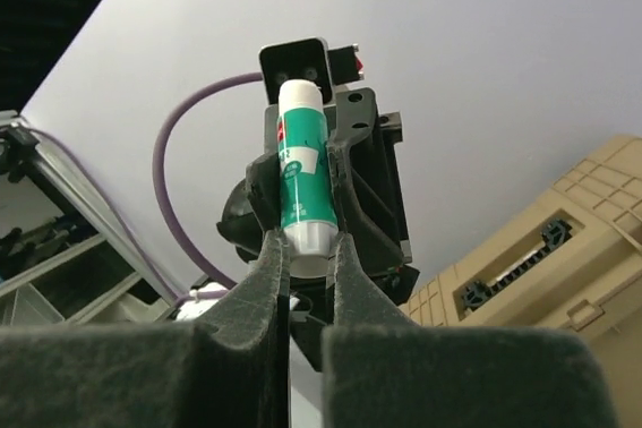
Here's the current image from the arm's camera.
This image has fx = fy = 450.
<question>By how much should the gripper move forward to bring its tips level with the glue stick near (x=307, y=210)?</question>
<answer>0.6 cm or so.</answer>
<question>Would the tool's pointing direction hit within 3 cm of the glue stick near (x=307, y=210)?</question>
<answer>Yes.</answer>
